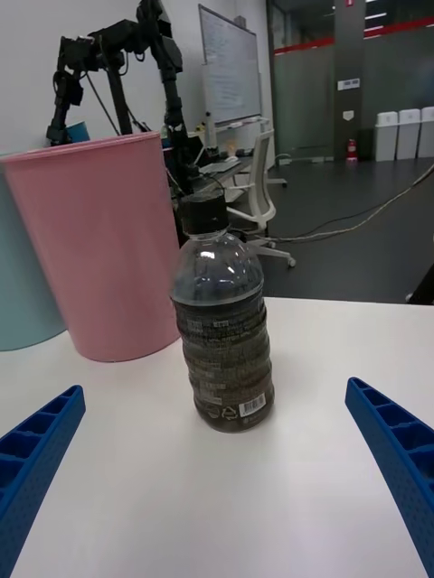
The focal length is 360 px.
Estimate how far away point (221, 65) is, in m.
3.284
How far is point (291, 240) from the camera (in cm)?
298.5
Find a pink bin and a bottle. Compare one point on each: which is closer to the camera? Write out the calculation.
Pink bin: pixel (106, 233), depth ~ 32.4 cm
Bottle: pixel (217, 298), depth ~ 22.8 cm
Comparison: 22.8 < 32.4
Answer: bottle
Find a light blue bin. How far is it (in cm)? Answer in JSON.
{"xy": [27, 308], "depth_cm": 43.1}
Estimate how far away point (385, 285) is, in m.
2.124
